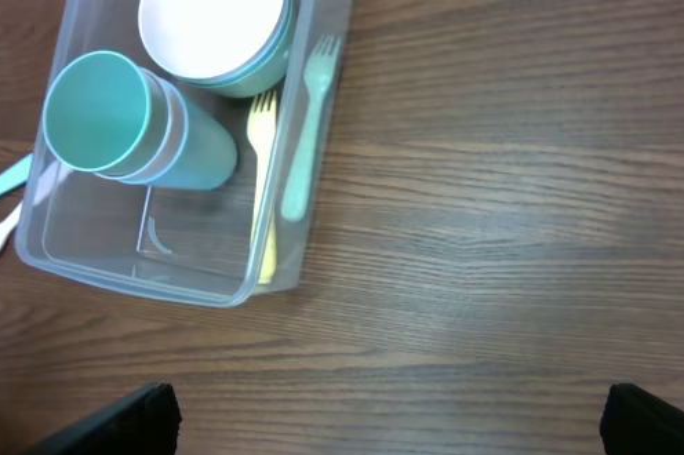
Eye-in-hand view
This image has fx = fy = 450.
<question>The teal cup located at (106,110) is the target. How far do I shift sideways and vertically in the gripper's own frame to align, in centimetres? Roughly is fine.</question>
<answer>left: 19 cm, then up: 3 cm</answer>
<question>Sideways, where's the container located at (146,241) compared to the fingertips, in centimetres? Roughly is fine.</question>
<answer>left: 21 cm</answer>
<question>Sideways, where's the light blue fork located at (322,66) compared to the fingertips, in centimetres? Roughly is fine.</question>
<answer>left: 5 cm</answer>
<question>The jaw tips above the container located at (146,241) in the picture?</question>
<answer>no</answer>
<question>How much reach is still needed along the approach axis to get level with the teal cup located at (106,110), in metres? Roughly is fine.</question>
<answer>0.24 m</answer>
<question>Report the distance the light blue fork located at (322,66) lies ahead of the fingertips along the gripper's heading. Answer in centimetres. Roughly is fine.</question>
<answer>27 cm</answer>
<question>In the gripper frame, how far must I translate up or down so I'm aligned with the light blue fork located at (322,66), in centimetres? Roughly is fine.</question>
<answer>up: 6 cm</answer>
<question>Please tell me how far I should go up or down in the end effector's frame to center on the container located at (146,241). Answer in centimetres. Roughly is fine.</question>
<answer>down: 9 cm</answer>
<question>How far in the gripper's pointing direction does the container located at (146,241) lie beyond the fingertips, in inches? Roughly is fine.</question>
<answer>11 in</answer>
